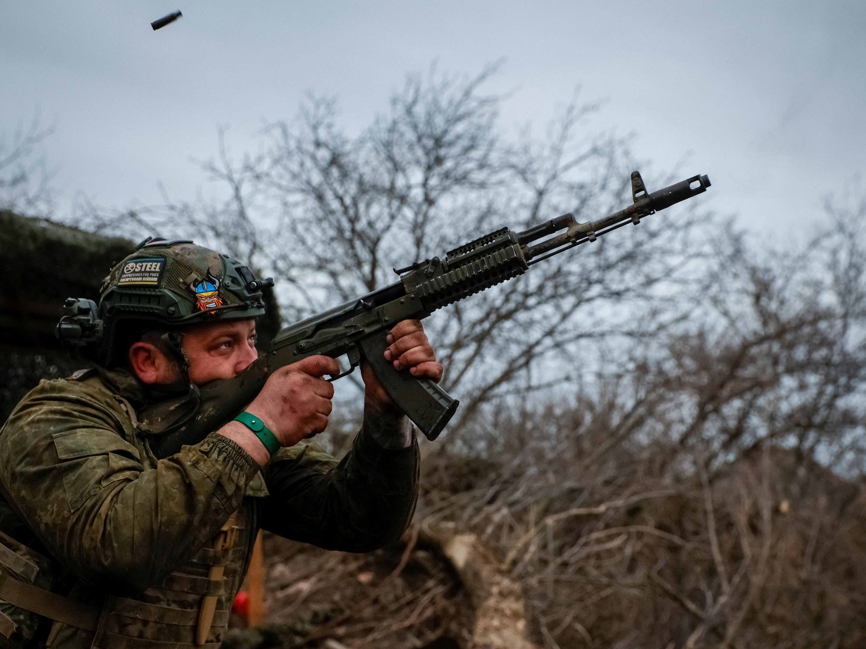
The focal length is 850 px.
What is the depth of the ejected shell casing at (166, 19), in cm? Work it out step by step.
Edge pixels: (151, 27), (181, 12)
True size: about 13.6 cm
Apparent size = sqrt((181 - 151)^2 + (27 - 12)^2) = 34 px
Depth = focal length * true size / apparent size = 850 * 13.6 / 34 = 340.0 cm
